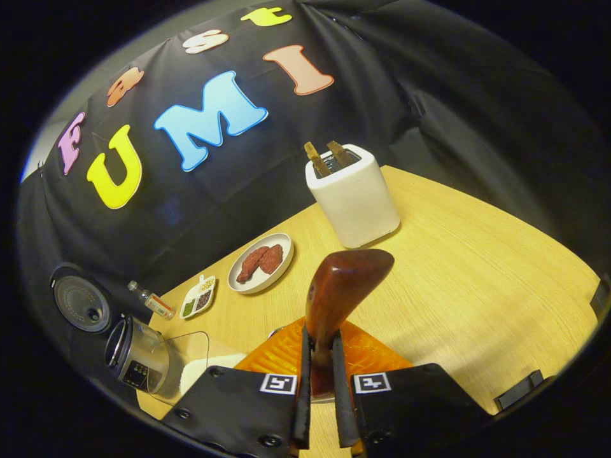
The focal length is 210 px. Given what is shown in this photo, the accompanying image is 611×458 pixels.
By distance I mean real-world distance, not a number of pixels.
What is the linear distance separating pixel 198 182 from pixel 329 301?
0.70 meters

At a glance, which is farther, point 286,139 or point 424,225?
point 286,139

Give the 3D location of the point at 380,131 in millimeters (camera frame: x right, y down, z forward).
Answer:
(280, -425, 653)

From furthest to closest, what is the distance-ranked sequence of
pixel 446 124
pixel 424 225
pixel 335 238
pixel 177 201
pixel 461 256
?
pixel 177 201, pixel 446 124, pixel 335 238, pixel 424 225, pixel 461 256

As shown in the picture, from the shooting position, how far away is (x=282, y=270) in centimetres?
41.8

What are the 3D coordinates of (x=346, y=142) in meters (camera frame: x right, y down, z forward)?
(0.143, -0.355, 0.665)

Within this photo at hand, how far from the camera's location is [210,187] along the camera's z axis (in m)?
0.64

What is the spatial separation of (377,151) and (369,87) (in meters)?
0.30

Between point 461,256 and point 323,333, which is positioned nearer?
point 323,333

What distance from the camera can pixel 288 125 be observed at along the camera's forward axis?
607mm

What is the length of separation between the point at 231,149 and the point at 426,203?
60.6cm

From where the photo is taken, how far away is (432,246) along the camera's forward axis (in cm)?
27.1

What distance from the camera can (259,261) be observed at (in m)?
0.50

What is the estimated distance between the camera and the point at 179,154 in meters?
0.57

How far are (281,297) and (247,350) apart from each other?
13.7 centimetres

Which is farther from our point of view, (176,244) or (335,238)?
(176,244)

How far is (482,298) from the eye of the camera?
0.16 metres

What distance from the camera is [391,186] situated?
18.79 inches

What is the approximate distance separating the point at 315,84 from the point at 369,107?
0.728 feet

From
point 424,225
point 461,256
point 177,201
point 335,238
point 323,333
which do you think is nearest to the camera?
point 323,333

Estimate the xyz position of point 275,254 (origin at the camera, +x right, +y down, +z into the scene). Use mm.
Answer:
(-70, 67, 475)

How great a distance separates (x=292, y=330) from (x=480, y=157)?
2.383ft

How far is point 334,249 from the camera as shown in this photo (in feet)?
1.31
